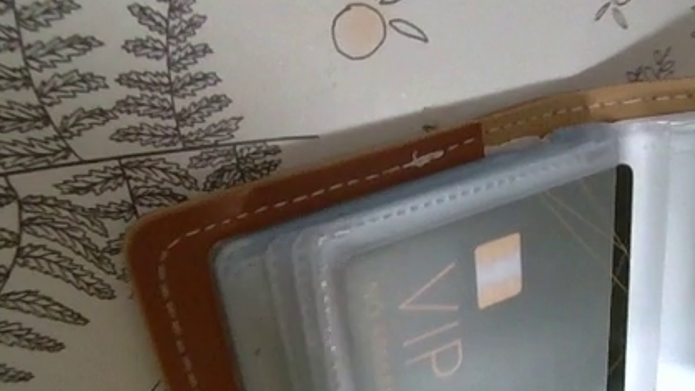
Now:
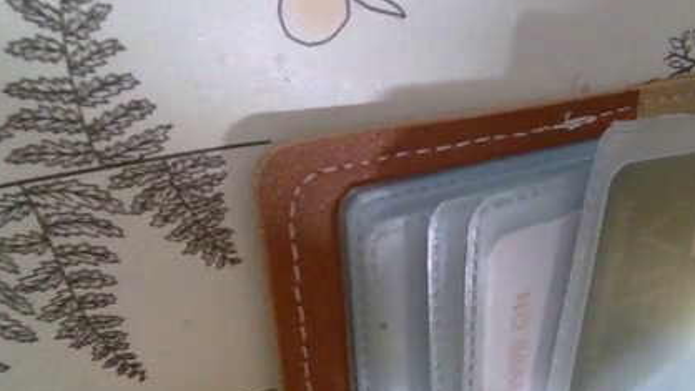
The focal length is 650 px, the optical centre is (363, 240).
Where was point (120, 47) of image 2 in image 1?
[209, 50]
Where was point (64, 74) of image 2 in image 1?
[163, 69]
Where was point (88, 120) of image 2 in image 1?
[178, 109]
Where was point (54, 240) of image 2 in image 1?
[139, 209]
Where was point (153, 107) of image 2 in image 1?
[229, 101]
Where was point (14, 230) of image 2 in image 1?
[108, 198]
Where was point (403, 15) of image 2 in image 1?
[426, 40]
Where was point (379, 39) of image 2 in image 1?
[407, 57]
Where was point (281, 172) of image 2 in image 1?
moved
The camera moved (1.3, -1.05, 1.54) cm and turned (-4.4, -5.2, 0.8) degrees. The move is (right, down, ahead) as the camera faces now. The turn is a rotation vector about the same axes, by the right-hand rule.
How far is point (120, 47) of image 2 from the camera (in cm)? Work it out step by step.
Match in image 1: (209, 50)
Lens distortion: small
Corrected for the turn = (209, 50) rotated by (4.4, 5.2, -0.8) degrees = (264, 0)
Disparity in x = 264 − 120 = 144 px
Pixels from centre = 264 − 363 = -99 px
Depth = (focal length × move right − pixels from centre × move ahead) ÷ disparity = (650 × 1.3 − (-99) × 1.54) ÷ 144 = (845 − (-152.46)) ÷ 144 = 997.46 ÷ 144 = 6.9 cm
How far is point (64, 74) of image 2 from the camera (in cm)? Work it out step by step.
Match in image 1: (163, 69)
Lens distortion: small
Corrected for the turn = (163, 69) rotated by (4.4, 5.2, -0.8) degrees = (220, 22)
Disparity in x = 220 − 64 = 156 px
Pixels from centre = 220 − 363 = -143 px
Depth = (focal length × move right − pixels from centre × move ahead) ÷ disparity = (650 × 1.3 − (-143) × 1.54) ÷ 156 = (845 − (-220.22)) ÷ 156 = 1065.22 ÷ 156 = 6.8 cm
